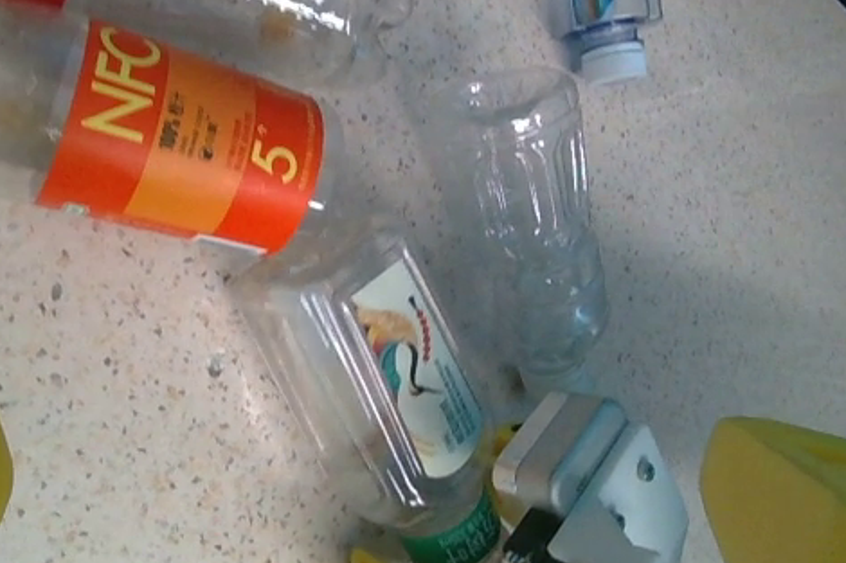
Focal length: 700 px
If you spun the picture half a turn, which of the green-cap bottle at pixel (371, 384) or the orange-label bottle at pixel (173, 139) would sit higher in the frame?
the green-cap bottle
Suppose the orange-label bottle at pixel (173, 139) and the green-cap bottle at pixel (371, 384) trade spots. Would the orange-label bottle at pixel (173, 139) then be the one farther right in the image?
yes
Which way would a fan aimed from the orange-label bottle at pixel (173, 139) at the green-cap bottle at pixel (371, 384) push the air, left or right as seen by the camera?
right
